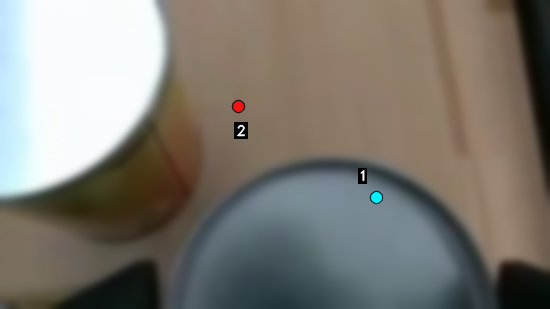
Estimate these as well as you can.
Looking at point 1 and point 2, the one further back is point 2.
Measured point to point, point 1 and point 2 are 4.9 inches apart.
